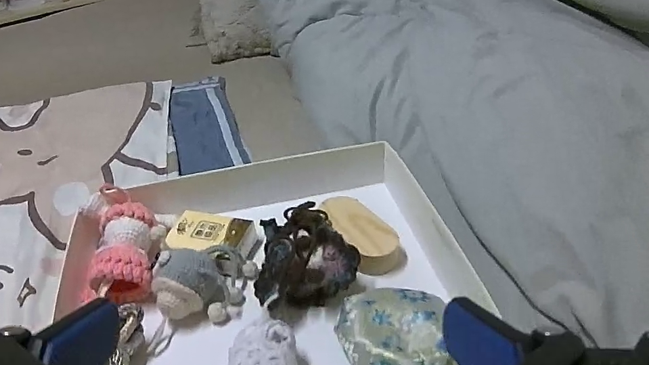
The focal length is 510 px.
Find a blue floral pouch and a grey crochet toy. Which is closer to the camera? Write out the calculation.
Blue floral pouch: pixel (389, 332), depth ≈ 33.0 cm
Grey crochet toy: pixel (190, 280), depth ≈ 37.7 cm
Compare the depths: 33.0 < 37.7
Closer to the camera: blue floral pouch
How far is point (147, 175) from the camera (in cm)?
55.7
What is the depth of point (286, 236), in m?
0.40
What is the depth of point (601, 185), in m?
0.30
